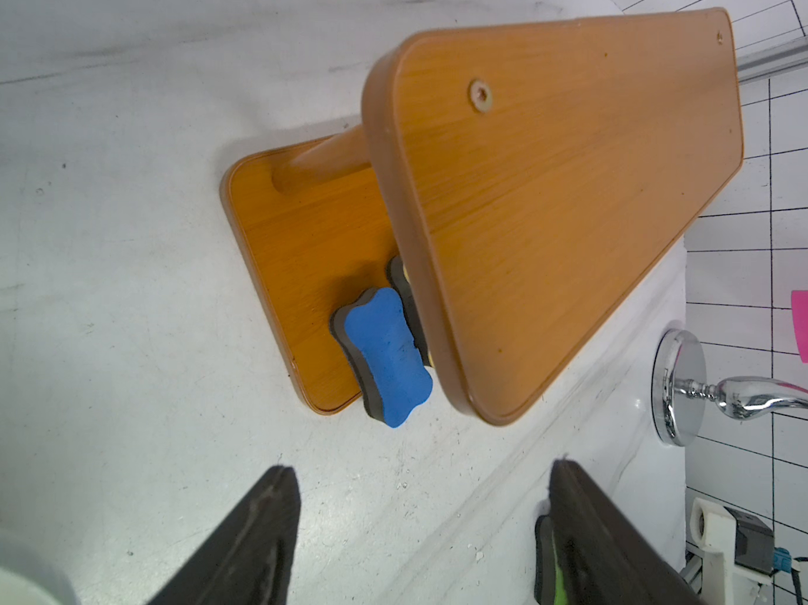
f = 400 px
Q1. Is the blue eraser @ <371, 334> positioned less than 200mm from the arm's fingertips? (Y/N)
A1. Y

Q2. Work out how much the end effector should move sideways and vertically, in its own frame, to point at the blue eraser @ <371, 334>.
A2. 21mm to the left; 43mm down

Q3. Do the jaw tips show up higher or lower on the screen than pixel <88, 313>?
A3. lower

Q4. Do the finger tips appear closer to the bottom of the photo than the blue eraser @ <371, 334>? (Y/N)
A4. Y

